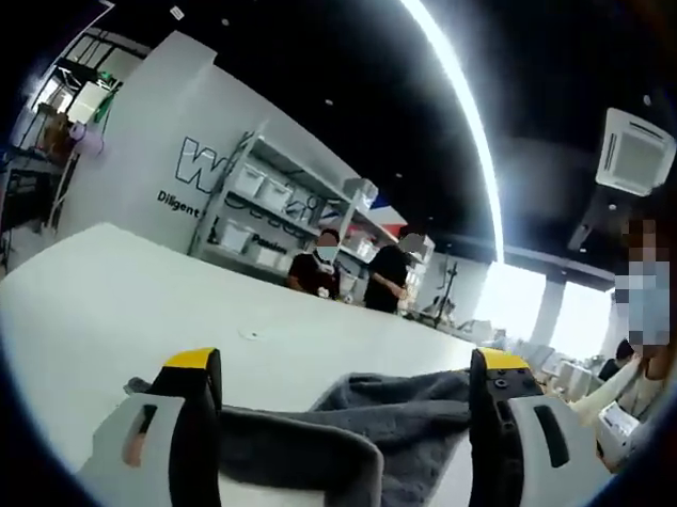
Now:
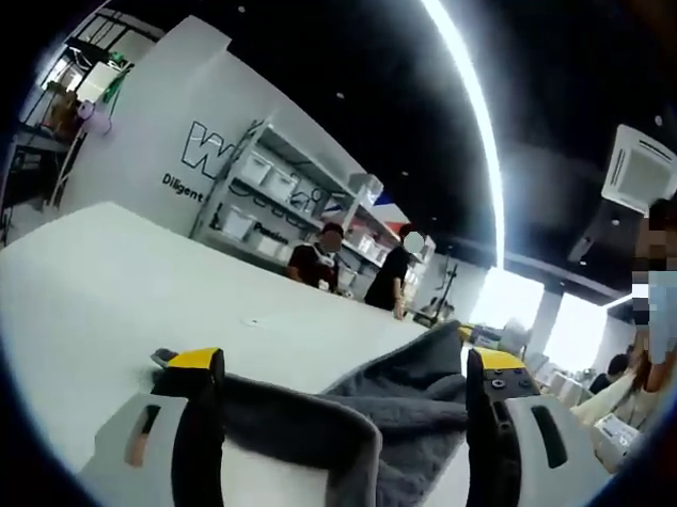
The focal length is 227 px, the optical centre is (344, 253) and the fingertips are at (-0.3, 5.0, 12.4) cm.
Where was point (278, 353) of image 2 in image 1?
[276, 365]
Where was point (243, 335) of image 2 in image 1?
[241, 348]
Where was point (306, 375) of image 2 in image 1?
[302, 382]
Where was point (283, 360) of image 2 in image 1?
[281, 371]
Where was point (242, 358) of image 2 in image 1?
[240, 372]
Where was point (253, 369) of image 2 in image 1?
[250, 383]
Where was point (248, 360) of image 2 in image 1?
[246, 374]
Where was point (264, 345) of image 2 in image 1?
[262, 357]
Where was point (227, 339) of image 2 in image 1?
[225, 354]
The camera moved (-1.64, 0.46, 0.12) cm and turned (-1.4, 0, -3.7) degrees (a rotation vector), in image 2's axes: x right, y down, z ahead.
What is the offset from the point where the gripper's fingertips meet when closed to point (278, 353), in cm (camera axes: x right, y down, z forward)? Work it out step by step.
Match in image 1: (276, 365)
Lens distortion: too large to triangulate
Depth by eye ≈ 32.4 cm
Right of the camera ≈ -10.5 cm
Down from the camera ≈ 16.0 cm
Offset = (right, down, depth) − fingertips = (-10.5, 16.0, 32.4) − (-0.3, 5.0, 12.4) = (-10.2, 11.0, 20.0) cm
Would the fingertips close on that exact spot? no
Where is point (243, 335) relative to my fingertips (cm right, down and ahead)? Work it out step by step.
Match in image 1: (241, 348)
Lens distortion: too large to triangulate
Depth by eye ≈ 32.2 cm
Right of the camera ≈ -16.2 cm
Down from the camera ≈ 13.3 cm
Offset = (right, down, depth) − fingertips = (-16.2, 13.3, 32.2) − (-0.3, 5.0, 12.4) = (-15.9, 8.3, 19.8) cm
Would the fingertips close on that exact spot? no
